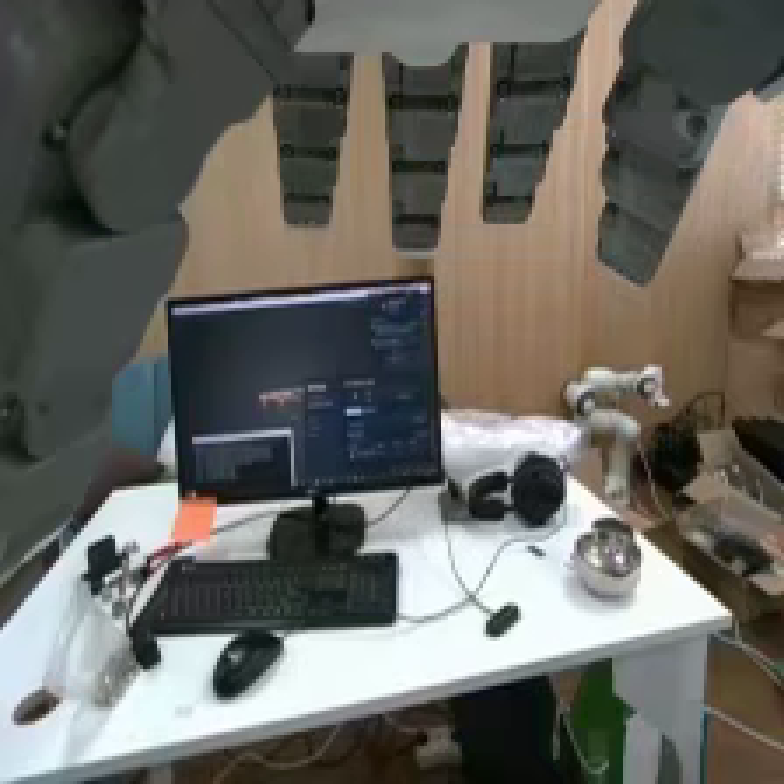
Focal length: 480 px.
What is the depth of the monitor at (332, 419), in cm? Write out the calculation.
Actual size ≈ 53.9 cm
Edge pixels: (175, 432), (437, 412)
Apparent size = sqrt((437 - 175)^2 + (432 - 412)^2) = 263 px
Distance = focal length * actual size / apparent size = 480 * 53.9 / 263 = 98.4 cm
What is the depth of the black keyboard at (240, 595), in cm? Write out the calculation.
Actual size ≈ 43.0 cm
Edge pixels: (151, 598), (392, 590)
Apparent size = sqrt((392 - 151)^2 + (598 - 590)^2) = 241 px
Distance = focal length * actual size / apparent size = 480 * 43.0 / 241 = 85.6 cm
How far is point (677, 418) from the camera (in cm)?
312.5
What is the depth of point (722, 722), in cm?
158.0
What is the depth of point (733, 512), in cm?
209.0
